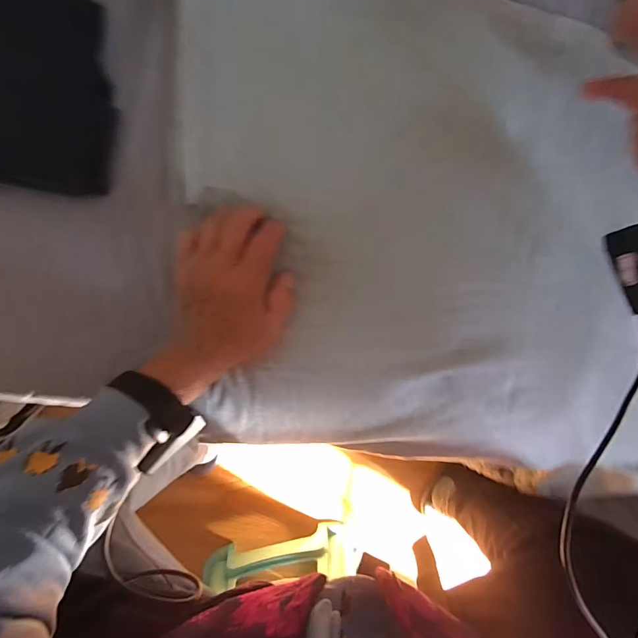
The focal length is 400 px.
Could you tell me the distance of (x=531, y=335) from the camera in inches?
14.39

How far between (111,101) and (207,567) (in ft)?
2.484

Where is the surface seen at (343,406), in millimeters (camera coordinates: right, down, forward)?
(25, 87, 380)

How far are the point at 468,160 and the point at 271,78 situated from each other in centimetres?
18.4

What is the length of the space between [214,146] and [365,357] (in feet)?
0.729

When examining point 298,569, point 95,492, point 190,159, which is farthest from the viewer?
point 298,569

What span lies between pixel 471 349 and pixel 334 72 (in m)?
0.272

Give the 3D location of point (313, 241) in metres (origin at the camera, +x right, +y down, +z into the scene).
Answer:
(-0.004, -0.066, 0.370)

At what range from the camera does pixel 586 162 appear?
37.8 cm

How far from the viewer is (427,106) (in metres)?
0.372

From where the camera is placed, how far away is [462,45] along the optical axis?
1.191 ft

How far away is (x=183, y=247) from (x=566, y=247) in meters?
0.340

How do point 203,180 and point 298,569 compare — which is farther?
point 298,569

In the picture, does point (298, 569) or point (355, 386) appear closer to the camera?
point (355, 386)

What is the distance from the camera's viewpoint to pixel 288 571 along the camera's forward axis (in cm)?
63.3

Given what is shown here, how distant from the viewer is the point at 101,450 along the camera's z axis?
27.9cm

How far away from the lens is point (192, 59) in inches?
14.25

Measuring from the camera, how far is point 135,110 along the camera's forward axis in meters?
0.372

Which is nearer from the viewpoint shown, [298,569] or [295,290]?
[295,290]

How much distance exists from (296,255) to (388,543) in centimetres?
65.0

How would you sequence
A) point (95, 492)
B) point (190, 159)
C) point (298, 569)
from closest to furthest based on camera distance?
1. point (95, 492)
2. point (190, 159)
3. point (298, 569)

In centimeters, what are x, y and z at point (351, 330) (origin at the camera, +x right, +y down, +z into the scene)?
(3.1, 1.3, 36.5)

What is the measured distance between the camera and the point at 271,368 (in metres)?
0.369
